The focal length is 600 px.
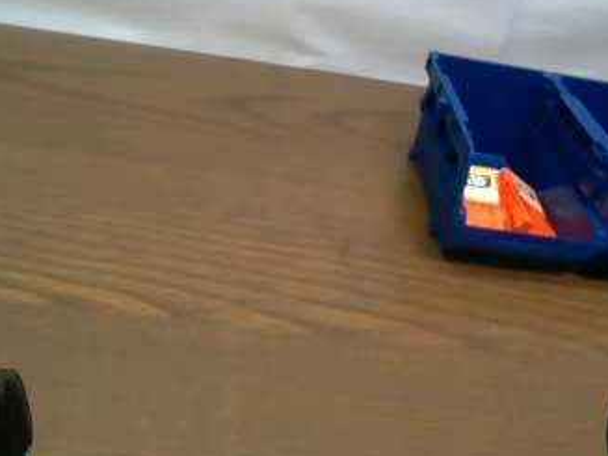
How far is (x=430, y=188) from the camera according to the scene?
0.42m

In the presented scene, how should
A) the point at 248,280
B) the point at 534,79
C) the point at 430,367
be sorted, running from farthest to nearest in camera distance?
1. the point at 534,79
2. the point at 248,280
3. the point at 430,367

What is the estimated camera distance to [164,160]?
0.43 meters

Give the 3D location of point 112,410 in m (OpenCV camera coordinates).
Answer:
(-0.084, 0.080, 0.271)

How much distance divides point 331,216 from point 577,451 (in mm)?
198

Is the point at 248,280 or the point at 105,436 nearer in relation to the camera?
the point at 105,436

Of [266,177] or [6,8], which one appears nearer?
[266,177]

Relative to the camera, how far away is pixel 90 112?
0.47 metres

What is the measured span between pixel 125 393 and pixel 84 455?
0.03m

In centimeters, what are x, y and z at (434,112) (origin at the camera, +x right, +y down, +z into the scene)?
(9.3, -8.3, 42.7)

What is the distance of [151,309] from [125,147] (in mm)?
161

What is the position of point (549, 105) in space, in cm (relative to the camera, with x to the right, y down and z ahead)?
(18.4, -9.2, 44.6)

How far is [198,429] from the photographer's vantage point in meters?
0.27

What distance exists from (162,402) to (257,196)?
0.17 metres

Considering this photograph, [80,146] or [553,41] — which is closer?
[80,146]

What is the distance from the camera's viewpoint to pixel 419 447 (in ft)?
0.92

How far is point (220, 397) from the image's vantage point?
285 millimetres

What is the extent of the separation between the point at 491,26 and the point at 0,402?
0.57 metres

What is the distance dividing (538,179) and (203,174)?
0.25 m

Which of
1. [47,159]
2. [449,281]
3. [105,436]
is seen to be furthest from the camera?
[47,159]

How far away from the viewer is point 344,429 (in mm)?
283

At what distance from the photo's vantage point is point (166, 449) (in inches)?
10.27

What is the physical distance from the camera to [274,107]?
523mm
